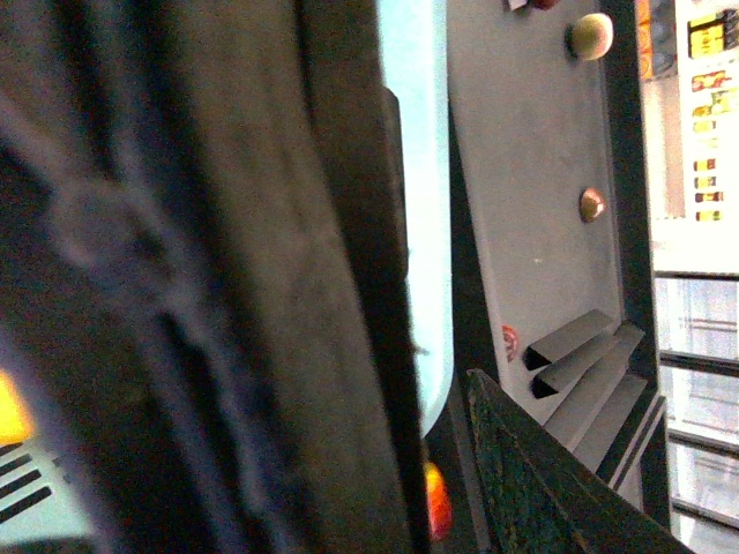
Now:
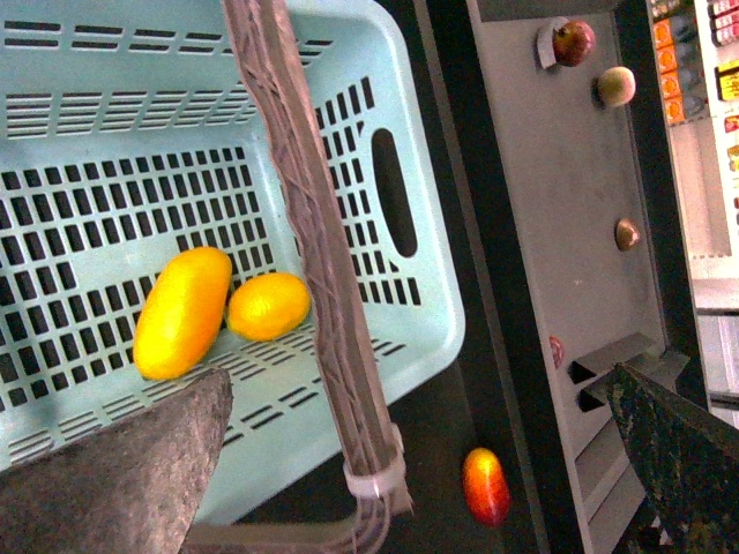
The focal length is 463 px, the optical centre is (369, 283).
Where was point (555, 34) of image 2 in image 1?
out of view
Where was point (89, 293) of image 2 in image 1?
out of view
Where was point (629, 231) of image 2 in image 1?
[595, 202]
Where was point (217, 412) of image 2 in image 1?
on the gripper
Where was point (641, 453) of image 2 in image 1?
on the gripper
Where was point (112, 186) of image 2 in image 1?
out of view
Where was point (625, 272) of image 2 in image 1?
[587, 247]
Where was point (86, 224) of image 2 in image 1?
out of view
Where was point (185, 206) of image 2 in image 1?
out of view
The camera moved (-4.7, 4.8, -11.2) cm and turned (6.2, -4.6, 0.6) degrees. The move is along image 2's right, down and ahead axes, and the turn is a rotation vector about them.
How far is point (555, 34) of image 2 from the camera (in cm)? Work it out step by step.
Same point in image 1: out of view, so can't triangulate
Estimated depth ≈ 88.9 cm
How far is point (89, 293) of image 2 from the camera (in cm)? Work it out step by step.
Same point in image 1: out of view, so can't triangulate
Estimated depth ≈ 37.5 cm
